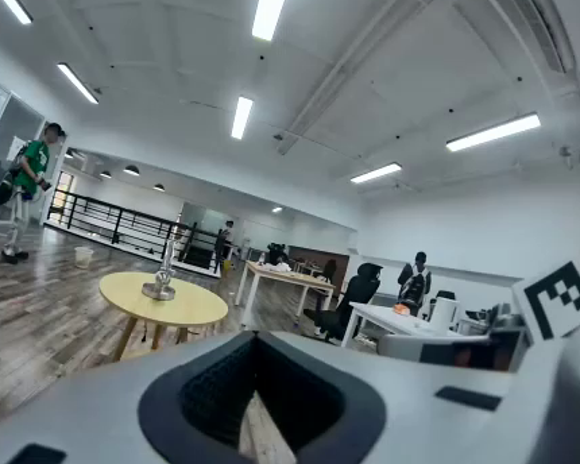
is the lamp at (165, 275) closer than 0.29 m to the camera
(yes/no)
No.
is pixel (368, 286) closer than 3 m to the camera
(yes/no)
Yes.
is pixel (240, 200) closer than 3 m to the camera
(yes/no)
No.
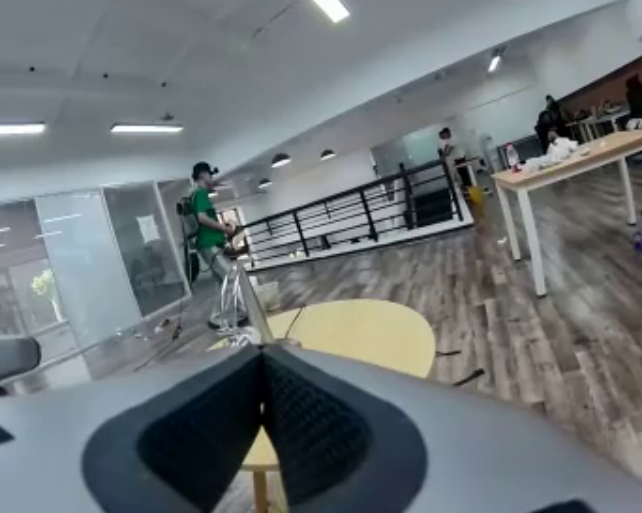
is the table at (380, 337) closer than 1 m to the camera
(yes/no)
Yes.
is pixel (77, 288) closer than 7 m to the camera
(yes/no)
Yes.
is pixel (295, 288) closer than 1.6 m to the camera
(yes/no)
No.
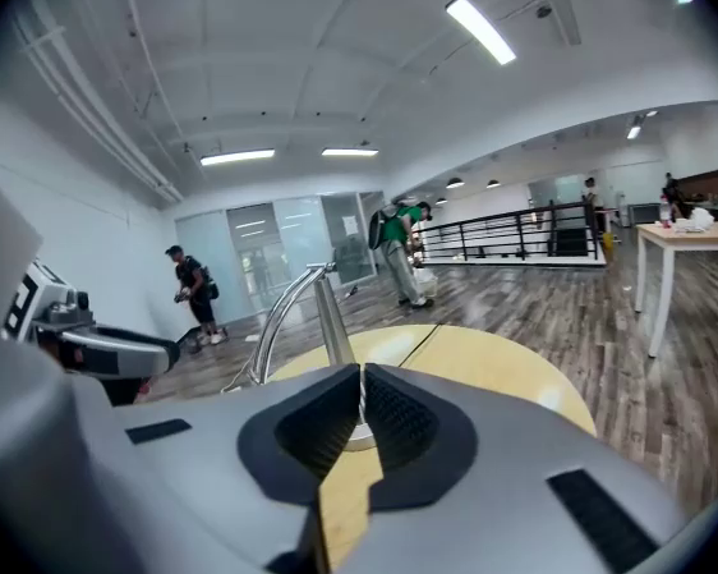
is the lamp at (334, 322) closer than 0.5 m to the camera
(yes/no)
Yes.
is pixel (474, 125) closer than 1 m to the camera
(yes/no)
No.
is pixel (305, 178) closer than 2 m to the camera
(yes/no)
No.
